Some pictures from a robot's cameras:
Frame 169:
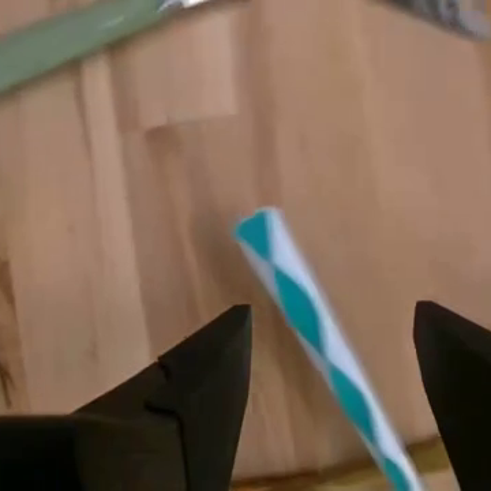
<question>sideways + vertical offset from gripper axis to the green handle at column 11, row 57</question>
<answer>0.110 meters to the left, then 0.064 meters up</answer>
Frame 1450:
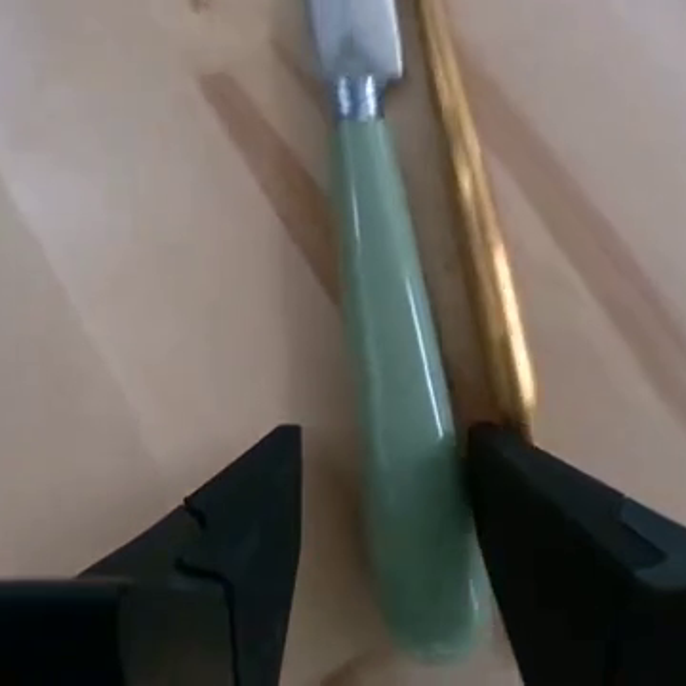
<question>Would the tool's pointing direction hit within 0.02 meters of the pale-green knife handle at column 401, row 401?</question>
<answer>yes</answer>
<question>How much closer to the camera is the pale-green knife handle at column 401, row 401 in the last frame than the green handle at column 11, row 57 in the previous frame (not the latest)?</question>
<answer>0.045 meters</answer>
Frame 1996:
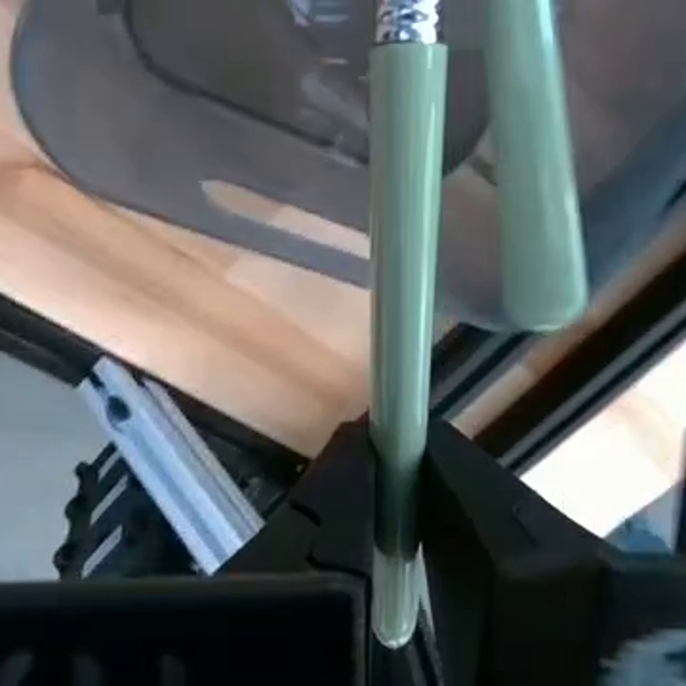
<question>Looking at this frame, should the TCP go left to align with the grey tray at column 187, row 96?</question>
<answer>yes</answer>
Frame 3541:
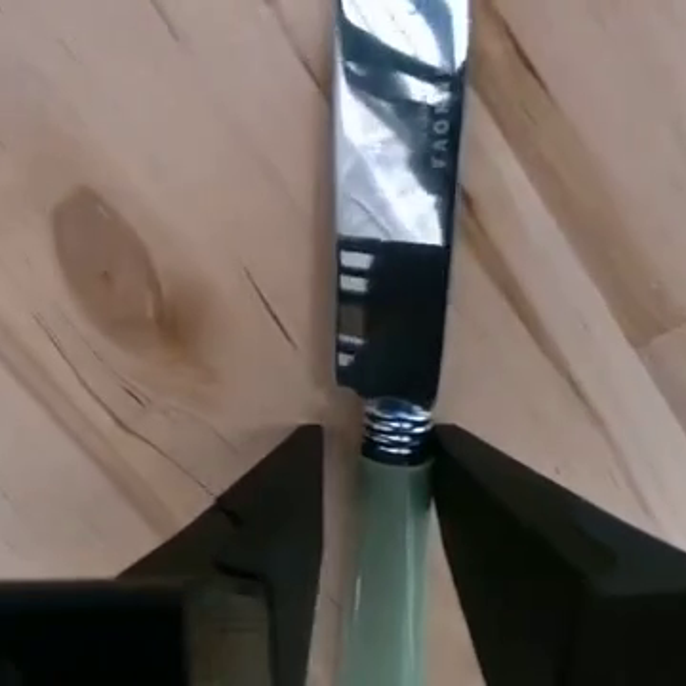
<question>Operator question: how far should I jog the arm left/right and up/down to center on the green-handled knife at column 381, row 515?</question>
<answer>0.003 meters to the left, then 0.002 meters down</answer>
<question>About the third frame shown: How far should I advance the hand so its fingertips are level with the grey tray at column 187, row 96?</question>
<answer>0.106 meters</answer>
